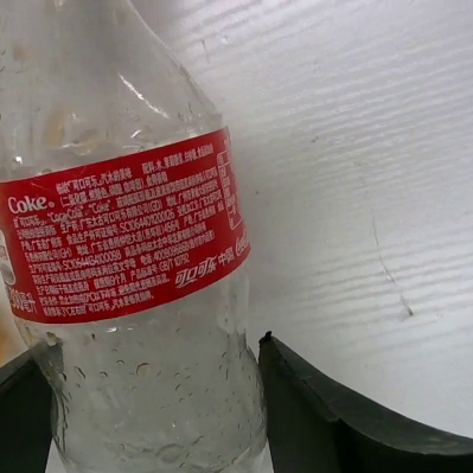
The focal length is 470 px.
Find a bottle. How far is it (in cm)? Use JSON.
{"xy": [108, 184], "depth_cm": 9.2}
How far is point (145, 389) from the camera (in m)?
0.113
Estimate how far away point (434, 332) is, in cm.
17.6
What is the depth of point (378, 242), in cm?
16.6
